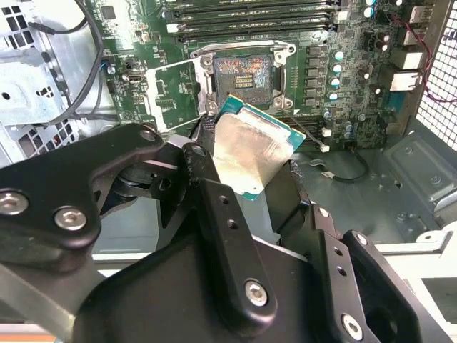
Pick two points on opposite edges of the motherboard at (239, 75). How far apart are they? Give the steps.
Physical span ≈ 30.2 cm
Edges: (106, 75), (420, 75)
Span in pixels = 420 - 106 = 314 px
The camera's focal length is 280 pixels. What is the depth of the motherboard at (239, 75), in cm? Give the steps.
Depth = focal length · physical span / span in pixels = 280 · 30.2 / 314 = 26.9 cm
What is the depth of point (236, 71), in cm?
28.3
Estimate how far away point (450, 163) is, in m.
0.23
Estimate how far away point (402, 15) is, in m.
0.25
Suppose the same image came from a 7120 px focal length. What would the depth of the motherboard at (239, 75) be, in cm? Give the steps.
Depth = focal length · physical span / span in pixels = 7120 · 30.2 / 314 = 684.8 cm
